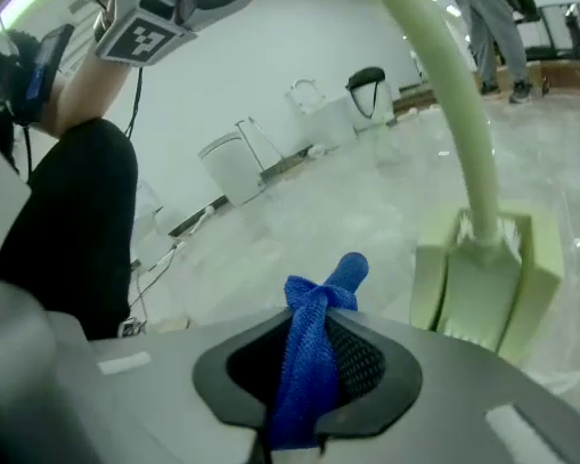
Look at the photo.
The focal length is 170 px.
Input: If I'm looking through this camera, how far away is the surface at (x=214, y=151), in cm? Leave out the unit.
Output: 101.2
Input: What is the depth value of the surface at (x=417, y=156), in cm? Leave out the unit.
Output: 44.1
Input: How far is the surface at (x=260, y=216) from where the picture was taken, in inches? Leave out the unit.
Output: 29.6
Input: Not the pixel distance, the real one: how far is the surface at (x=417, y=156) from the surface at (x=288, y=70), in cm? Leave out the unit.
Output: 216.6
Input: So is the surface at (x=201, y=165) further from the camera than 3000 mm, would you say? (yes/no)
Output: No.
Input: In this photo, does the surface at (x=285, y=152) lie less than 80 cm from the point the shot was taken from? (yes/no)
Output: No.
